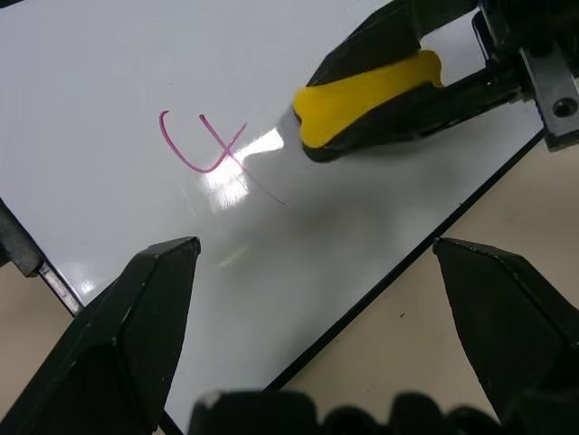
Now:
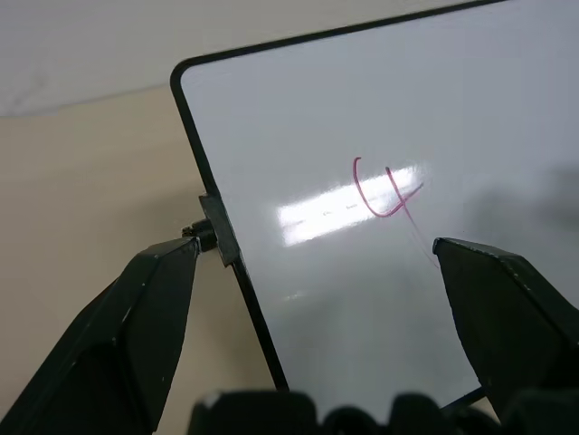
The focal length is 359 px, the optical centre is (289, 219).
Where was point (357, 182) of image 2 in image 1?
[169, 139]
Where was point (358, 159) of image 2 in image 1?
[165, 114]
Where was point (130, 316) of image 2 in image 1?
on the gripper
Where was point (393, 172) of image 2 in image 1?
[209, 119]
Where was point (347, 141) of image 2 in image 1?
[148, 96]
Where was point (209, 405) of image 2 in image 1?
on the gripper
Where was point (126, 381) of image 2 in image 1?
on the gripper
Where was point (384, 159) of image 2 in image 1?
[196, 108]
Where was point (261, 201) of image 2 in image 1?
[56, 189]
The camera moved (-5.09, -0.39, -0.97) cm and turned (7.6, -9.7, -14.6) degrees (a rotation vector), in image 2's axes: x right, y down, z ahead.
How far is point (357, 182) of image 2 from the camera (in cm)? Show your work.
Same point in image 1: (169, 139)
Lens distortion: small
Without the rotation = (169, 139) rotated by (-7.6, 9.7, 14.6) degrees = (251, 171)
Disparity in x = 251 - 357 = -106 px
Pixels from centre = 251 - 289 = -38 px
Depth = (focal length * move right - pixels from centre * move ahead) / disparity = (359 * (-5.09) - (-38) * (-0.97)) / (-106) = (-1827.31 - 36.86) / (-106) = -1864.17 / (-106) = 17.6 cm
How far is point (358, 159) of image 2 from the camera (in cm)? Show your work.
Same point in image 1: (165, 114)
Lens distortion: small
Without the rotation = (165, 114) rotated by (-7.6, 9.7, 14.6) degrees = (254, 148)
Disparity in x = 254 - 358 = -104 px
Pixels from centre = 254 - 289 = -35 px
Depth = (focal length * move right - pixels from centre * move ahead) / disparity = (359 * (-5.09) - (-35) * (-0.97)) / (-104) = (-1827.31 - 33.95) / (-104) = -1861.26 / (-104) = 17.9 cm
